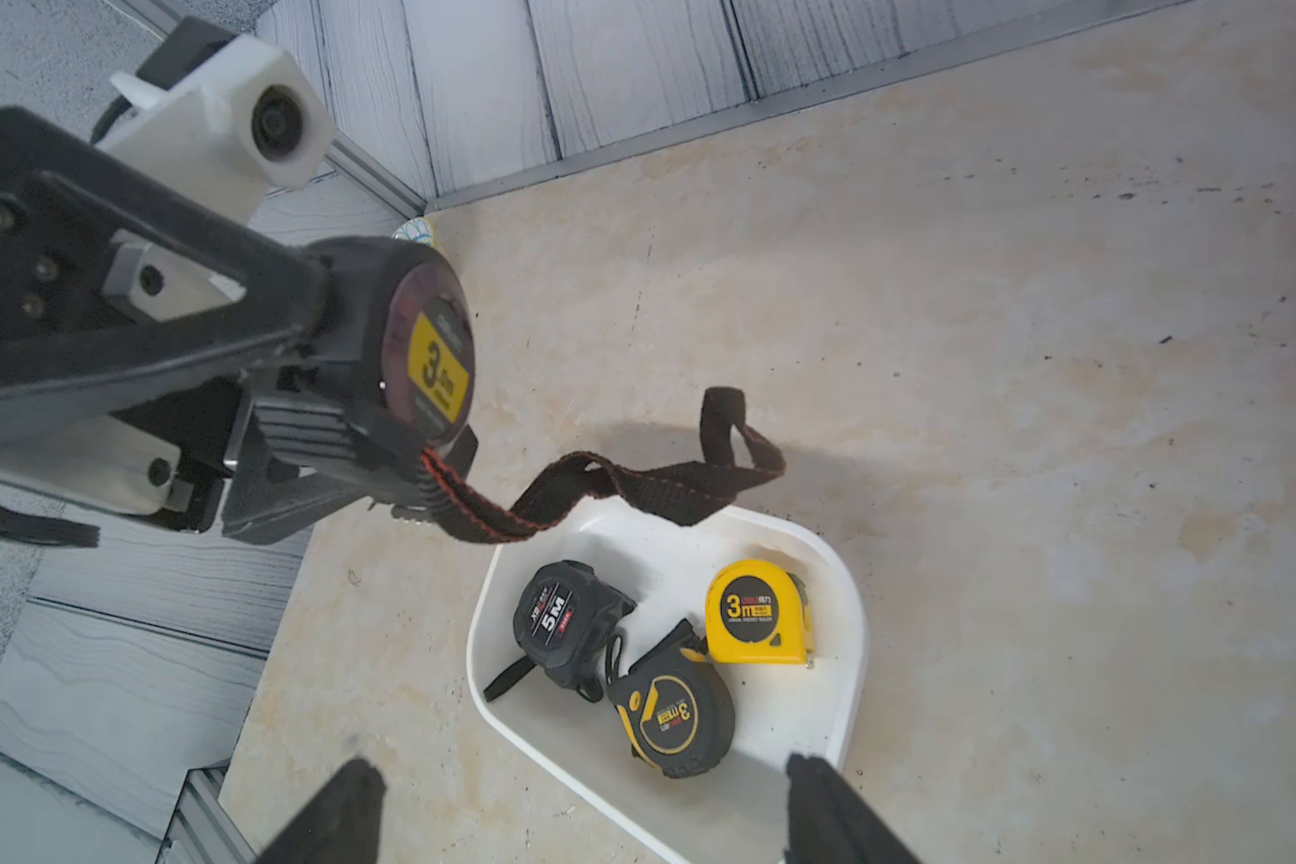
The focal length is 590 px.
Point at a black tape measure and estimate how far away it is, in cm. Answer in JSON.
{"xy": [672, 698], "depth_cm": 33.5}
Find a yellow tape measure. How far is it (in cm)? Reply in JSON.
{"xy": [753, 603], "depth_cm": 33.0}
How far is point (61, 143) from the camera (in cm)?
11.5
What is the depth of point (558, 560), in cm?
41.4
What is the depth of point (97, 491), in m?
0.145
